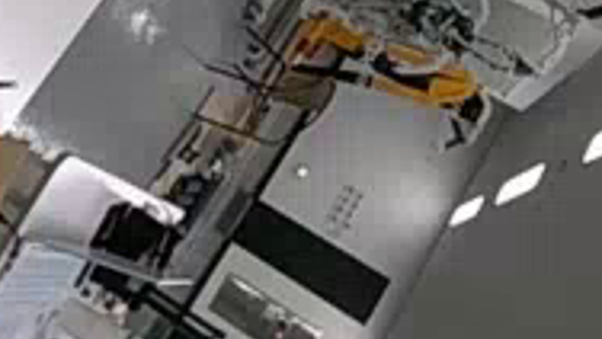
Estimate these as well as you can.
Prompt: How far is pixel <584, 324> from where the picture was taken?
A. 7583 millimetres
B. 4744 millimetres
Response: B

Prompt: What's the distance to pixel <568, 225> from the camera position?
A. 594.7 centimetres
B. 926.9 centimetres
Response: A

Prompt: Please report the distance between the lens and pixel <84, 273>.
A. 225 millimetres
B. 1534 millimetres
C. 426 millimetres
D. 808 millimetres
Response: B

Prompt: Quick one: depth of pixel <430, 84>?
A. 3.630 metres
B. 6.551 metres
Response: B

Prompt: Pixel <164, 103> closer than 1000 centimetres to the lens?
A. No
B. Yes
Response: B

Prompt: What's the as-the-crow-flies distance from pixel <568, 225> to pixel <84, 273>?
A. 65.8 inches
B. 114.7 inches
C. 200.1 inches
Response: C

